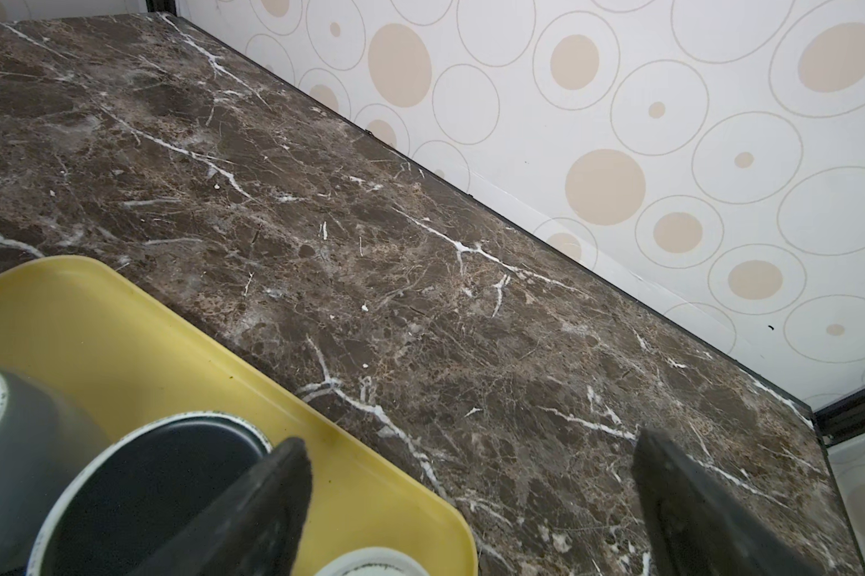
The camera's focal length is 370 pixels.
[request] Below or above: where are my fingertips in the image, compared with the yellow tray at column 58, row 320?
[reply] Below.
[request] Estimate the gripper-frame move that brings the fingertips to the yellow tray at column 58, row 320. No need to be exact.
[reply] Left 29 centimeters / down 8 centimeters / forward 15 centimeters.
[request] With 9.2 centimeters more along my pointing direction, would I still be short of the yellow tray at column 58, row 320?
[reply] Yep.
